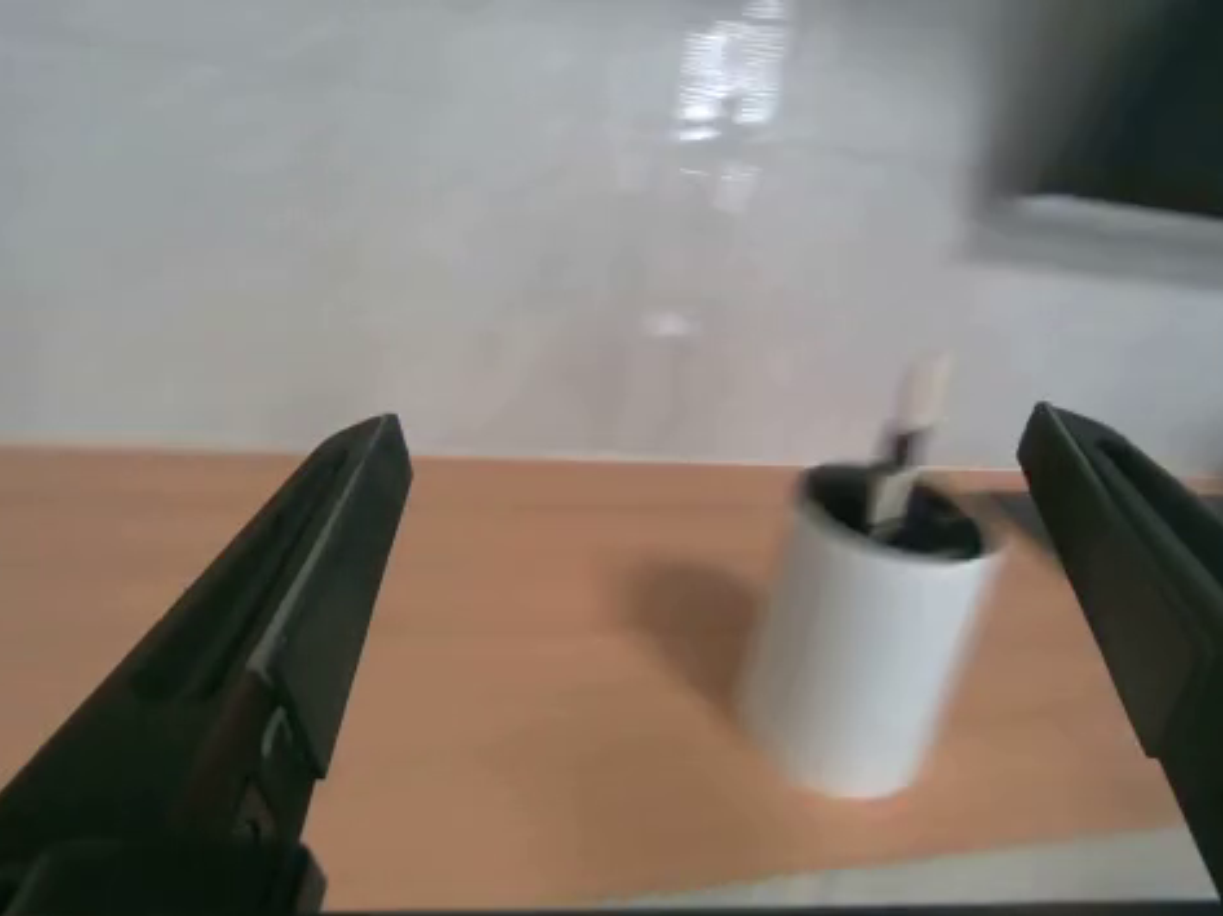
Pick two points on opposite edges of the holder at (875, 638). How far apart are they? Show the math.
Physical size ≈ 13.6 cm
Opposite edges: (765, 605), (961, 664)
Apparent size = sqrt((961 - 765)^2 + (664 - 605)^2) = 205 px
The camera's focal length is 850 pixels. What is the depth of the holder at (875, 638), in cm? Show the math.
Depth = focal length * physical size / apparent size = 850 * 13.6 / 205 = 56.4 cm
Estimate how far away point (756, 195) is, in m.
0.961
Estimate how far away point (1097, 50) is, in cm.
98.2
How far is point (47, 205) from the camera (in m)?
0.798
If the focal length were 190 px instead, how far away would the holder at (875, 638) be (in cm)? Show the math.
Depth = focal length * physical size / apparent size = 190 * 13.6 / 205 = 12.6 cm
